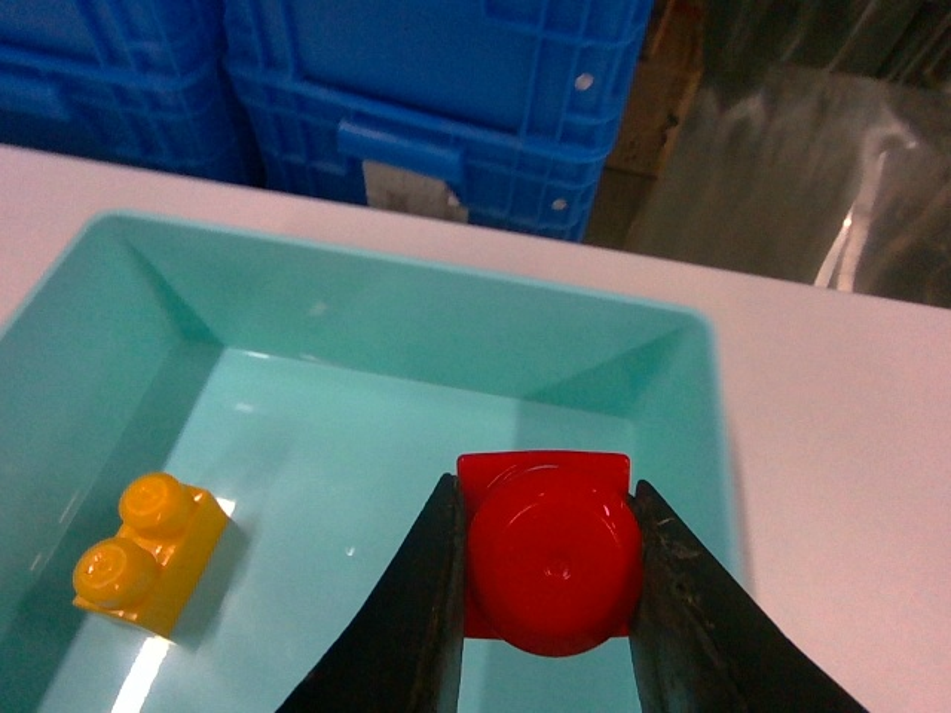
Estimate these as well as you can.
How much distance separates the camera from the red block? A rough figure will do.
0.08 m
